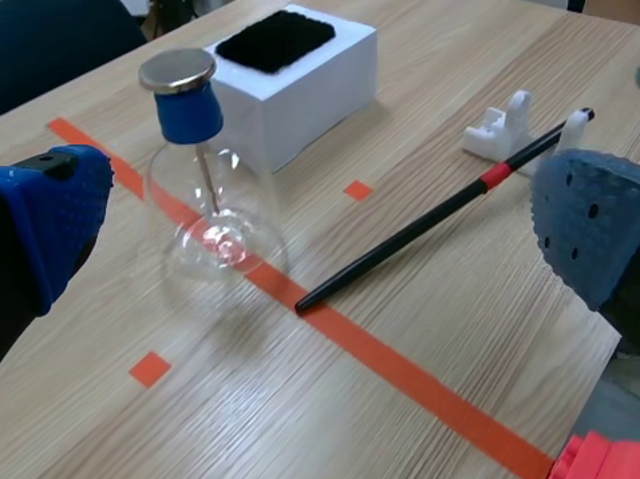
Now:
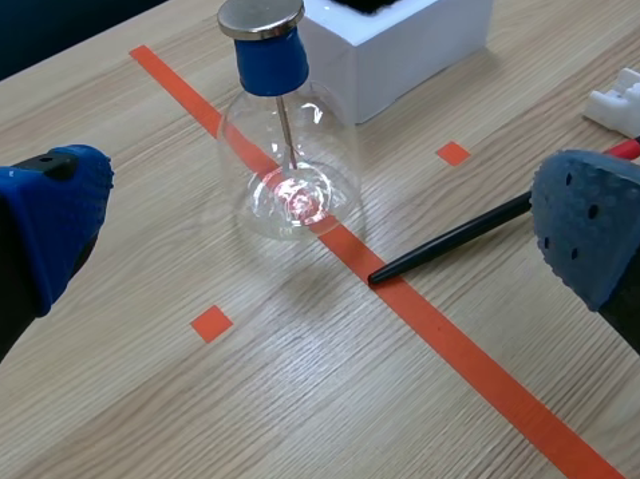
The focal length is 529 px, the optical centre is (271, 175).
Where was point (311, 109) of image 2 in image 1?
[228, 155]
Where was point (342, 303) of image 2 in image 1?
[273, 332]
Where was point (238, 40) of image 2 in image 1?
[158, 94]
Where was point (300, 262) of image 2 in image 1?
[230, 301]
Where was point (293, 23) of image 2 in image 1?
[207, 77]
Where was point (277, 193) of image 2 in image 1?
[203, 240]
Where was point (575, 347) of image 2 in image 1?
[480, 342]
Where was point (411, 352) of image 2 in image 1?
[341, 368]
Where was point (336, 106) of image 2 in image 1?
[250, 157]
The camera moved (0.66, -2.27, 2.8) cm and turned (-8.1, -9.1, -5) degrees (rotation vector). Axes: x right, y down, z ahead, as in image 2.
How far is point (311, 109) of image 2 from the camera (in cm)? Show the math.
Match in image 1: (228, 155)
Lens distortion: small
Corrected for the turn = (228, 155) rotated by (8.1, 9.1, 5) degrees = (317, 79)
Parallax in y = 79 - 109 = -30 px
Pixels from centre = 79 - 175 = -96 px
Depth = (focal length * move down - pixels from centre * move ahead) / parallax = (529 * (-2.27) - (-96) * 2.8) / (-30) = (-1200.83 - (-268.8)) / (-30) = -932.03 / (-30) = 31.1 cm
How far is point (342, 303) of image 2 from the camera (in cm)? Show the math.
Match in image 1: (273, 332)
Lens distortion: small
Corrected for the turn = (273, 332) rotated by (8.1, 9.1, 5) degrees = (346, 258)
Parallax in y = 258 - 303 = -45 px
Pixels from centre = 258 - 175 = 83 px
Depth = (focal length * move down - pixels from centre * move ahead) / parallax = (529 * (-2.27) - 83 * 2.8) / (-45) = (-1200.83 - 232.4) / (-45) = -1433.23 / (-45) = 31.8 cm
